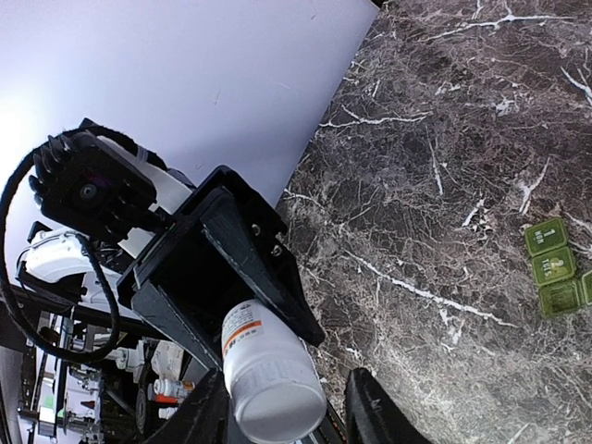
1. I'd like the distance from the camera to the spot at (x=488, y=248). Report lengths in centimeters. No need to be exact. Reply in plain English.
From the viewpoint of this photo, the spot at (x=488, y=248) is 29 centimetres away.
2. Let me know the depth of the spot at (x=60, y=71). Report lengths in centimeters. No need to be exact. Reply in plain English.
The spot at (x=60, y=71) appears at a camera distance of 46 centimetres.
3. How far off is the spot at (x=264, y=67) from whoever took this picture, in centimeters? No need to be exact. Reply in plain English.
The camera is separated from the spot at (x=264, y=67) by 62 centimetres.
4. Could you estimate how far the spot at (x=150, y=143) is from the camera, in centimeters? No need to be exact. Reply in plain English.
The camera depth at the spot at (x=150, y=143) is 59 centimetres.
